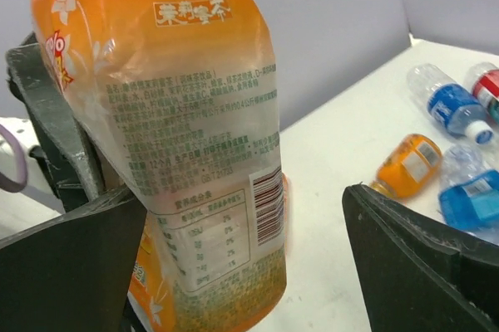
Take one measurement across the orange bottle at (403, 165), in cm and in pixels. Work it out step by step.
Actual size ≈ 6.5 cm
Opposite edges: (390, 154), (425, 184)
Size in the image = sqrt((425 - 390)^2 + (184 - 154)^2) = 46 px
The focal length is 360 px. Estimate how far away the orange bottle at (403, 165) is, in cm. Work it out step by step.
Distance = focal length * actual size / size in the image = 360 * 6.5 / 46 = 50.9 cm
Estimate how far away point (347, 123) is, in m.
0.74
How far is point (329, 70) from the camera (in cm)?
85.1
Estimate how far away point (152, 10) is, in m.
0.10
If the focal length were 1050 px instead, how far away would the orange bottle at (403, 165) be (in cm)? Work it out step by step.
Distance = focal length * actual size / size in the image = 1050 * 6.5 / 46 = 148.4 cm
